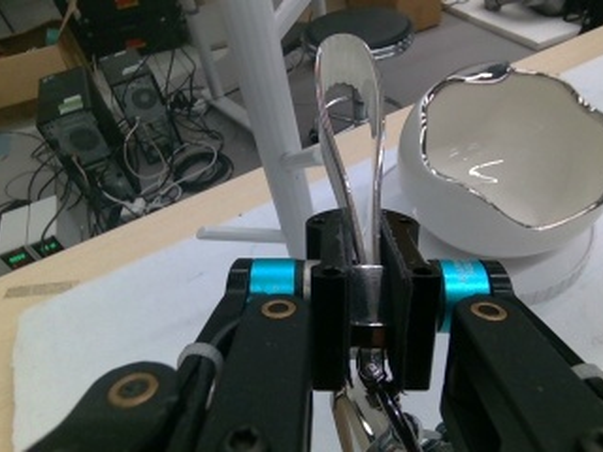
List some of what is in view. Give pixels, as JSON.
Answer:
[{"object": "silver key ring", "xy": [351, 142]}]

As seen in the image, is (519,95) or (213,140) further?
(213,140)

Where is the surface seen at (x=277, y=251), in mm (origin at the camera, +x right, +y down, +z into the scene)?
(-19, 21, 338)

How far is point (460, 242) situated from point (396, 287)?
0.635ft

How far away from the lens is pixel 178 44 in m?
2.457

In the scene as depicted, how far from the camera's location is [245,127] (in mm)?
1641

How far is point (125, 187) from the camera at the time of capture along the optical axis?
146.2 centimetres

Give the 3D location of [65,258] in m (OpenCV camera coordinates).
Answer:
(-0.227, 0.032, 0.400)

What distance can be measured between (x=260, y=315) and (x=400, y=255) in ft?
0.110

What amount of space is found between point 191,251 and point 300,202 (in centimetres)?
17.5

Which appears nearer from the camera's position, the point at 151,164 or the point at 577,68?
the point at 577,68

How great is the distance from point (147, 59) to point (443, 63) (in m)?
1.647

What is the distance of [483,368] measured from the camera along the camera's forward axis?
0.059m

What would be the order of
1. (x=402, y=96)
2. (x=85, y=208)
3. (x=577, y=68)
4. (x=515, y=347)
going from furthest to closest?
(x=402, y=96), (x=85, y=208), (x=577, y=68), (x=515, y=347)

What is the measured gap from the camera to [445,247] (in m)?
0.293

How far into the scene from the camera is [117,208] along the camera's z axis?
1.447m

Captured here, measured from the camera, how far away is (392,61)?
2038mm

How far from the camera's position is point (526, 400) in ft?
0.165
